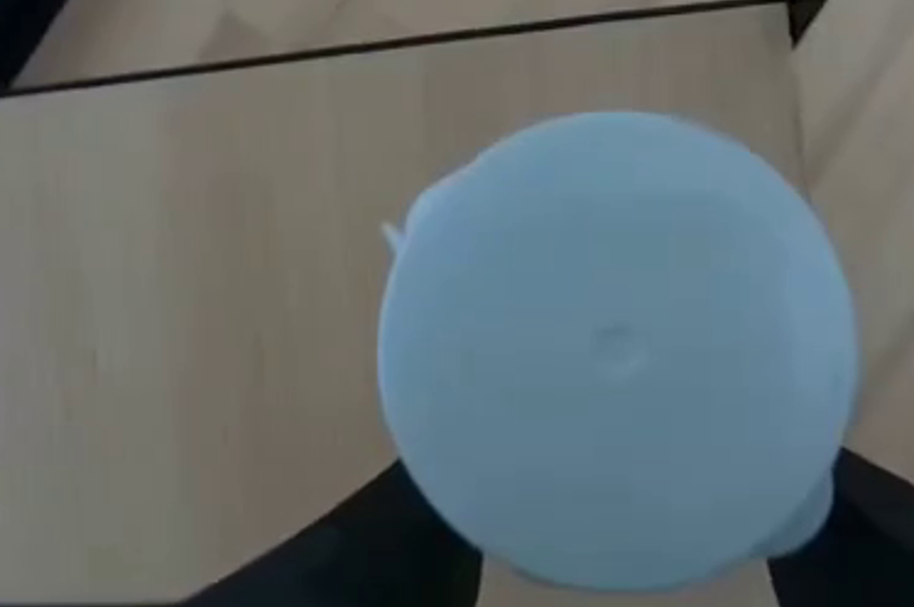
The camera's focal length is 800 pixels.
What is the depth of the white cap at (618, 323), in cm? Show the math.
Actual span ≈ 4.0 cm
Opposite edges: (618, 113), (618, 588)
Span in pixels = 588 - 113 = 475 px
Depth = focal length × actual span / span in pixels = 800 × 4.0 / 475 = 6.7 cm
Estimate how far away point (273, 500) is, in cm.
14.8
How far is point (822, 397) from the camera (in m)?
0.067
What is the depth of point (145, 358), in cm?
15.0
